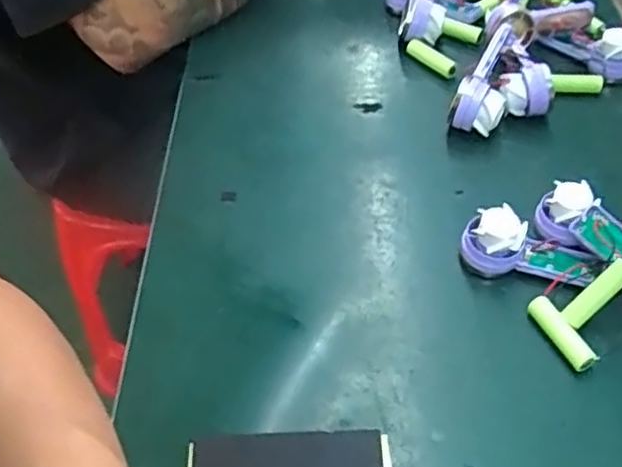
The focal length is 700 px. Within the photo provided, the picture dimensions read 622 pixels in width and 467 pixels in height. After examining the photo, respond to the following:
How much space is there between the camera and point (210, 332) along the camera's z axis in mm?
433

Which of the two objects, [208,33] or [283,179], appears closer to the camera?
[283,179]

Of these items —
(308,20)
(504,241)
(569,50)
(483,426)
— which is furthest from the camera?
(308,20)

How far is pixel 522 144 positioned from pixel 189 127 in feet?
0.888

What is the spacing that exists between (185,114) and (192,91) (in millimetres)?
29

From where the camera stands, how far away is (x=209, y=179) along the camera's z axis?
540mm

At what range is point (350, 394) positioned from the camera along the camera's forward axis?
40.4cm

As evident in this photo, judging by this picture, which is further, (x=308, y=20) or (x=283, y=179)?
(x=308, y=20)

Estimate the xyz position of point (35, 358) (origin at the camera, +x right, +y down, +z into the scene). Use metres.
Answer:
(-0.127, 0.058, 0.329)

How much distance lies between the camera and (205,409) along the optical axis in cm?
39.6

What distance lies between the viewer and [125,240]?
1003 mm

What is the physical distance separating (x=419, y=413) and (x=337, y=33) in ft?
1.408

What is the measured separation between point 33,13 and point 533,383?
19.97 inches

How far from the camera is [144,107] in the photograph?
715 mm

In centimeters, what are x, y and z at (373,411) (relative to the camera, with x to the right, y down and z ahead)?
(3.6, 10.3, 39.8)

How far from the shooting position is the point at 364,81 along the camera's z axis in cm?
62.3

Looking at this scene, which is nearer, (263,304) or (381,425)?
(381,425)

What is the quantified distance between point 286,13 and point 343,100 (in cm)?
17.5

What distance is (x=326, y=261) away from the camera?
0.480m

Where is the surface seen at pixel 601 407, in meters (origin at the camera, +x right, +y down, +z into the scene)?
(0.168, 0.101, 0.391)

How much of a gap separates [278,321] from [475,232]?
14.0cm

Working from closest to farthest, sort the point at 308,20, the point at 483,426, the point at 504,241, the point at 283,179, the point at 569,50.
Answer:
the point at 483,426 < the point at 504,241 < the point at 283,179 < the point at 569,50 < the point at 308,20

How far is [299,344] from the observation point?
42.9 cm
